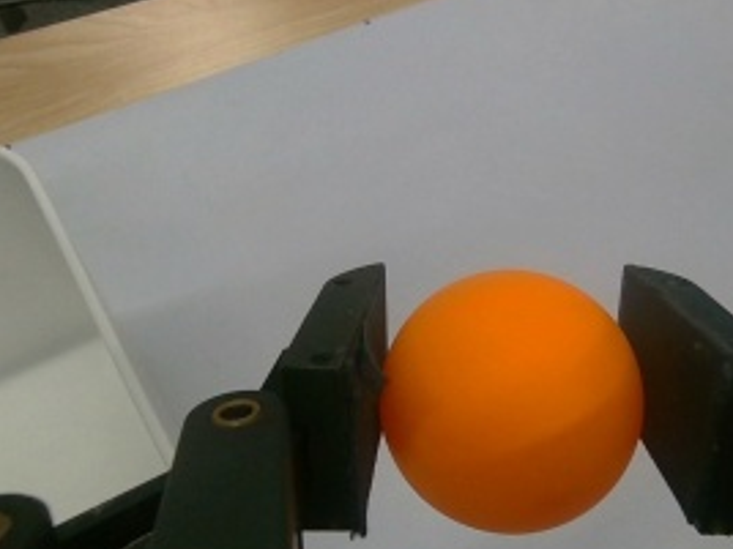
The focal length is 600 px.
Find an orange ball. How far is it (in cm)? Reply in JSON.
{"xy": [510, 397], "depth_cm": 8.5}
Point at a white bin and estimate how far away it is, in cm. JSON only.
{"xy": [69, 307], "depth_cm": 22.2}
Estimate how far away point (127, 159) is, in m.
0.293
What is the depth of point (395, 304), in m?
0.270
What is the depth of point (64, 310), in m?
0.221
